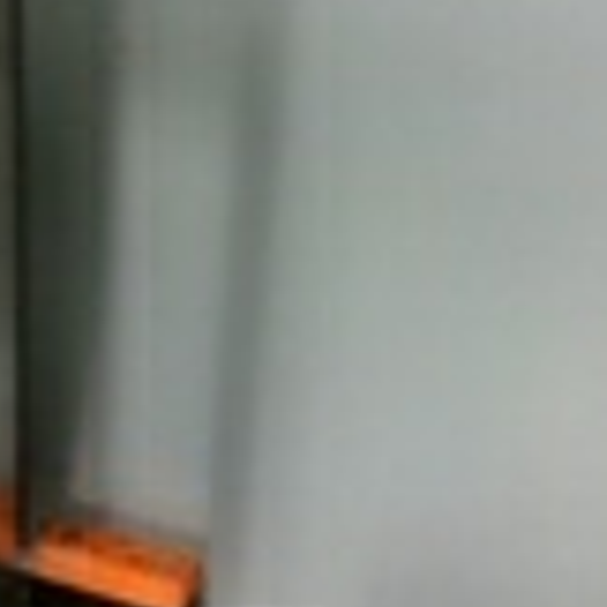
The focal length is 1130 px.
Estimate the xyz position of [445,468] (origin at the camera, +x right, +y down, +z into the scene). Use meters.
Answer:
(0.045, 0.052, 0.353)

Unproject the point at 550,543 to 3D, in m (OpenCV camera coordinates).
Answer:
(0.077, 0.074, 0.349)

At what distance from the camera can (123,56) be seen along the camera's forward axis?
13.48 inches

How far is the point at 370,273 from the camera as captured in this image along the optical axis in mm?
340

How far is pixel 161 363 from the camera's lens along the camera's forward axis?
37.5 cm

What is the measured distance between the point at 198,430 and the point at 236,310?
47mm

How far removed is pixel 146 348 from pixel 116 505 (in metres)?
0.064

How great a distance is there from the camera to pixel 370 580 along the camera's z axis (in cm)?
37.6

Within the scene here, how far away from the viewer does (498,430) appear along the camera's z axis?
343mm

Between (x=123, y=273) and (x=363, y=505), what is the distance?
0.108 meters

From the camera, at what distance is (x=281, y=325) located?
0.356m

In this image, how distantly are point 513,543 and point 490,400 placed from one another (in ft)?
0.160

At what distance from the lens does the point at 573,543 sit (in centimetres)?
34.7

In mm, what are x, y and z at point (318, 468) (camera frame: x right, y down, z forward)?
(5, 54, 369)

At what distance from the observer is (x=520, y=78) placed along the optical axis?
305mm

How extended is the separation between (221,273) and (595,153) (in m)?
0.121

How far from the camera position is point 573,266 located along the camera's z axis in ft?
1.042
